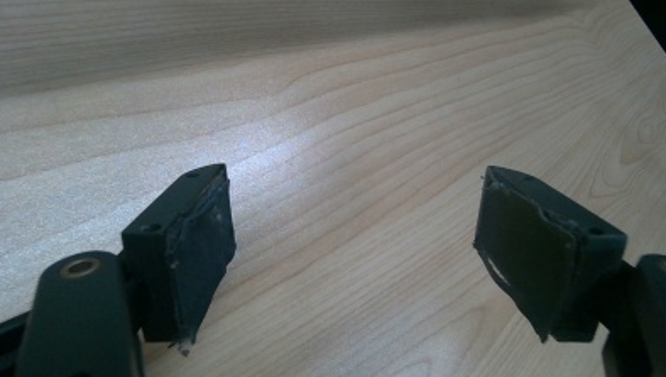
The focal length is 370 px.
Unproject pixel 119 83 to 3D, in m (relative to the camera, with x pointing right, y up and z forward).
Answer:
(-0.072, 0.035, 0.124)

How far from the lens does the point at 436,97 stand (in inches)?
8.00

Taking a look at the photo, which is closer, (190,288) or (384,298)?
(190,288)

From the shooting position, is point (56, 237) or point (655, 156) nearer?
point (56, 237)

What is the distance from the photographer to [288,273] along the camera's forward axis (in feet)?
0.418

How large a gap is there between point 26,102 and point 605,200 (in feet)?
1.036

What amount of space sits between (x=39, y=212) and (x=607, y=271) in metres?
0.138

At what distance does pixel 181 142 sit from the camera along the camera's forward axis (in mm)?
126

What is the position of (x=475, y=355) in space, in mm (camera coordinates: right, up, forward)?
(60, -70, 152)

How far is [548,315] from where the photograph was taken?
0.258ft

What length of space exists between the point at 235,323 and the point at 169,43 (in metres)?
0.104

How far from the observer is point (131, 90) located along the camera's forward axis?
124 millimetres

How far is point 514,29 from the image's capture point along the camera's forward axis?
0.280 meters

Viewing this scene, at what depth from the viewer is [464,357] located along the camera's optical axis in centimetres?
14.9

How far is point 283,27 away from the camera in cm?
16.8

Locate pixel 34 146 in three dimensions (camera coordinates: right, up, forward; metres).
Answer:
(-0.086, 0.012, 0.105)

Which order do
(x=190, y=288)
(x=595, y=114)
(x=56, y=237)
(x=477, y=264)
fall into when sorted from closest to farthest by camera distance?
(x=190, y=288) < (x=56, y=237) < (x=477, y=264) < (x=595, y=114)

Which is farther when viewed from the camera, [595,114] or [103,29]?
[595,114]

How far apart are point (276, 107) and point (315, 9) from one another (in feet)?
0.215

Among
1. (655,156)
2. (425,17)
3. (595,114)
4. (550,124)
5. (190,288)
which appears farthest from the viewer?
(655,156)

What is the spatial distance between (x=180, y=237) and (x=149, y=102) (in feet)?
0.246

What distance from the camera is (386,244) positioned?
151 millimetres

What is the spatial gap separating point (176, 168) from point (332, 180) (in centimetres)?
5.9
